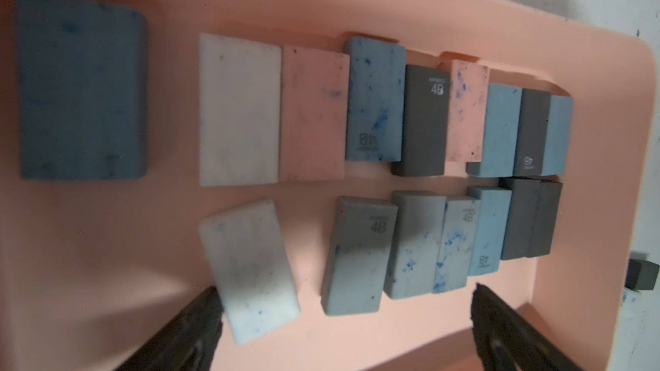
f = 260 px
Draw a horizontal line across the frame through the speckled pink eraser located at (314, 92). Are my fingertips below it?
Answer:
Yes
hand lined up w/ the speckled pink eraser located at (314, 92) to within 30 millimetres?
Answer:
No
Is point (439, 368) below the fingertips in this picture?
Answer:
Yes
